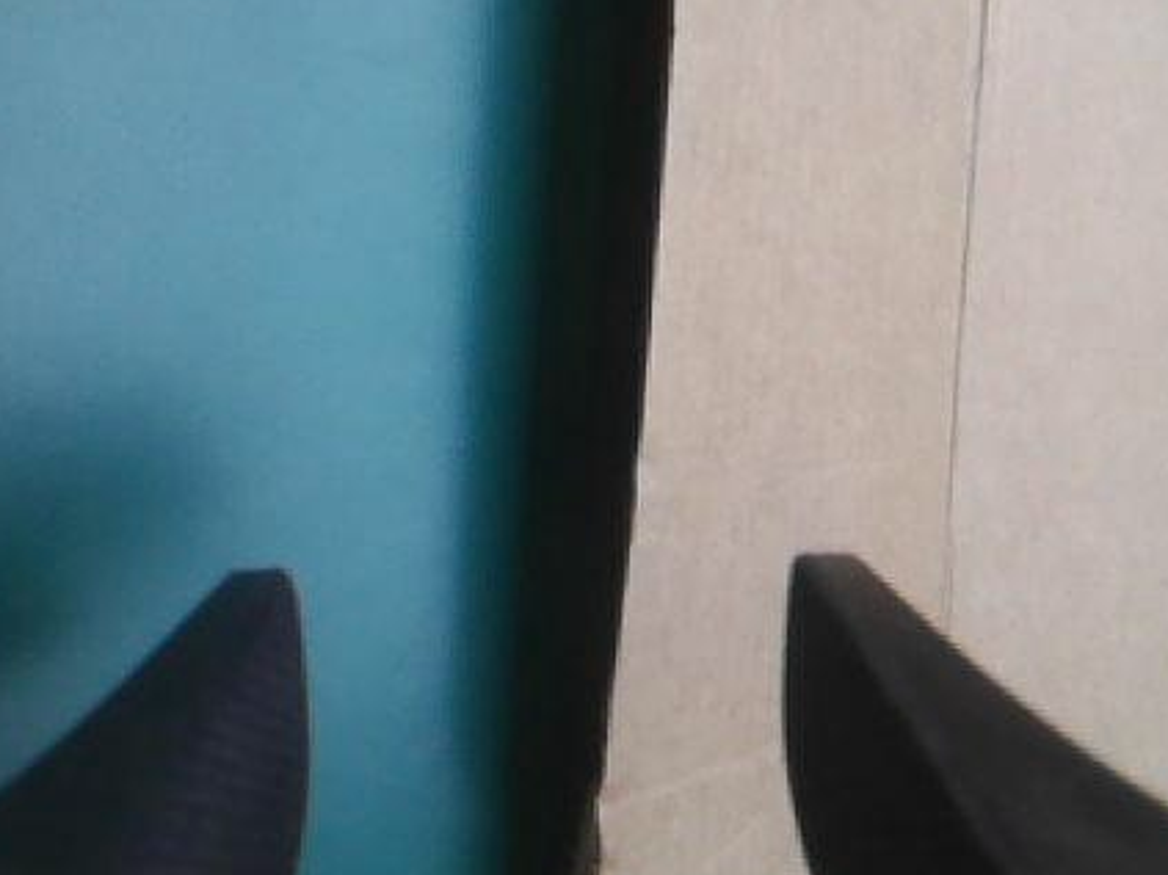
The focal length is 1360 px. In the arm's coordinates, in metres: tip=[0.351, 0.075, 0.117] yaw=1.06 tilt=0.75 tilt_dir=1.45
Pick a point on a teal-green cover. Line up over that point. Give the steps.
Teal-green cover: at (103, 37)
Spot straight below the gripper: (278, 558)
Offset right in the picture: about -0.016 m
Offset up in the picture: about 0.057 m
Picture right, in the arm's axes = (cos(yaw), sin(yaw)) = (cos(1.06), sin(1.06)) = (0.489, 0.872)
Picture up, in the arm's axes = (-sin(yaw), cos(yaw)) = (-0.872, 0.489)
Move = offset right * picture right + offset up * picture up = -0.016 * (0.489, 0.872) + 0.057 * (-0.872, 0.489) = (-0.058, 0.014) m
Target = tip + move = (0.351, 0.075) + (-0.058, 0.014) = (0.293, 0.089) m
Length of the move = sqrt((-0.058)^2 + 0.014^2) = 0.060 m
Lined up before moving (within 0.02 m)? 0.060 >= 0.02, so no
